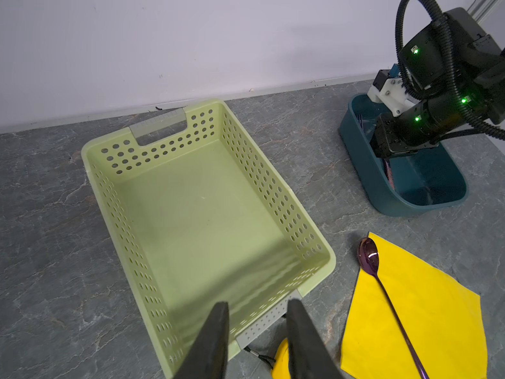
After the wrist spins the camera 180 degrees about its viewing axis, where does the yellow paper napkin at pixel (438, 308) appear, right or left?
Left.

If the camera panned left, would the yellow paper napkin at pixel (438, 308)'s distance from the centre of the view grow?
Yes.

